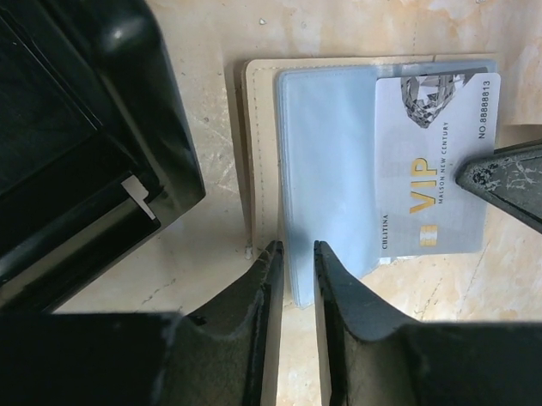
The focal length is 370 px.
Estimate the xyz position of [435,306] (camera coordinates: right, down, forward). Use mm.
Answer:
(102, 64, 223)

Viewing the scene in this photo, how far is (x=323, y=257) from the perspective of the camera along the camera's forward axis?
0.120m

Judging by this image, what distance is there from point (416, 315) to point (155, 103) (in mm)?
208

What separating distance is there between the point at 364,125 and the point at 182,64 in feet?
0.249

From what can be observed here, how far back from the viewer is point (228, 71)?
13.0cm

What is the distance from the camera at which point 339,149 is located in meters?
0.149

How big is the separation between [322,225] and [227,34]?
8.1 centimetres

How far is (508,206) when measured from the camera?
15.7cm

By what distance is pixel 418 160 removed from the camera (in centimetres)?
16.6

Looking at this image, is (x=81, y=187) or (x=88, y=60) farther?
(x=81, y=187)

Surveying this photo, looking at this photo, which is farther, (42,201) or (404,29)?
(404,29)

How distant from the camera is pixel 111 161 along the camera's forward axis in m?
0.089

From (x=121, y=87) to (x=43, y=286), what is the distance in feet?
0.201

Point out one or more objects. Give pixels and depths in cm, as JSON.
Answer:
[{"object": "open beige wallet", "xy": [261, 151], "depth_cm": 13.7}]

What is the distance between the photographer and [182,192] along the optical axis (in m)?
0.089

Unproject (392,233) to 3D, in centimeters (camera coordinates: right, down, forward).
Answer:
(5.9, 1.5, 17.6)

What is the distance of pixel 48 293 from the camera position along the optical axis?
89 millimetres

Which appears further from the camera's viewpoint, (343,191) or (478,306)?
(478,306)
